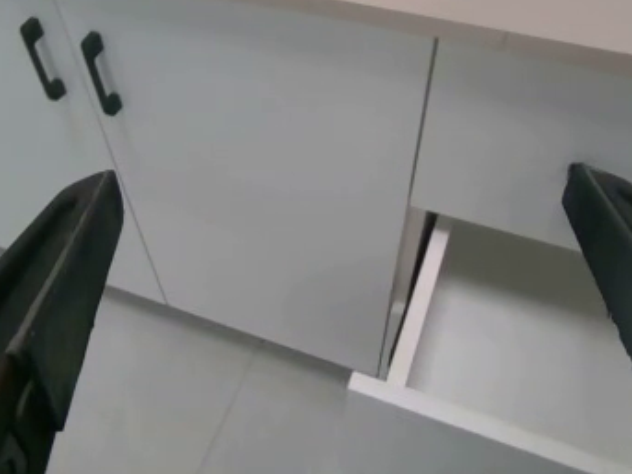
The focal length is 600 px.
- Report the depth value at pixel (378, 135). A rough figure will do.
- Around 57 cm.
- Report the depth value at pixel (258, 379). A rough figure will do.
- Around 106 cm.
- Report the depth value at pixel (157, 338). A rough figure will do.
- Around 109 cm.
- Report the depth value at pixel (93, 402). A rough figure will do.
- Around 103 cm.
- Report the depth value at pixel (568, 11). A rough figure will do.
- Around 45 cm.
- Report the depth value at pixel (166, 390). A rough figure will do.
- Around 104 cm.
